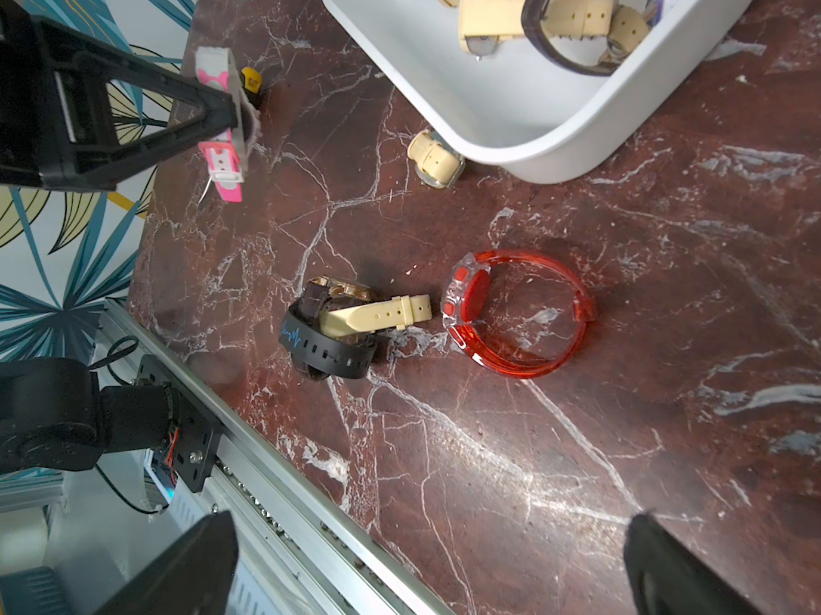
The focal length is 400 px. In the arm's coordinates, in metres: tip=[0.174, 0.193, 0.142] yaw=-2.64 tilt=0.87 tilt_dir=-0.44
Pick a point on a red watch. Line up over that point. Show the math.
Red watch: pixel (517, 311)
Spot straight below the gripper: (577, 460)
Error right in the picture ≈ -0.028 m
Error up in the picture ≈ 0.075 m
Picture right, in the arm's axes = (cos(yaw), sin(yaw)) = (cos(-2.64), sin(-2.64)) = (-0.877, -0.481)
Picture up, in the arm's axes = (-sin(yaw), cos(yaw)) = (0.481, -0.877)
Move = error right * picture right + error up * picture up = -0.028 * (-0.877, -0.481) + 0.075 * (0.481, -0.877) = (0.061, -0.052) m
Target = tip + move = (0.174, 0.193) + (0.061, -0.052) = (0.235, 0.141) m
Distance to move = sqrt(0.061^2 + (-0.052)^2) = 0.080 m
Lined up already (within 0.02 m)? 0.080 >= 0.02, so no
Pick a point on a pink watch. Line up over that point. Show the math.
Pink watch: pixel (224, 158)
Spot straight below the gripper: (577, 460)
Error right in the picture ≈ -0.149 m
Error up in the picture ≈ 0.150 m
Picture right, in the arm's axes = (cos(yaw), sin(yaw)) = (cos(-2.64), sin(-2.64)) = (-0.877, -0.481)
Picture up, in the arm's axes = (-sin(yaw), cos(yaw)) = (0.481, -0.877)
Move = error right * picture right + error up * picture up = -0.149 * (-0.877, -0.481) + 0.150 * (0.481, -0.877) = (0.203, -0.060) m
Target = tip + move = (0.174, 0.193) + (0.203, -0.060) = (0.377, 0.133) m
Distance to move = sqrt(0.203^2 + (-0.060)^2) = 0.212 m
Lined up already (within 0.02 m)? 0.212 >= 0.02, so no
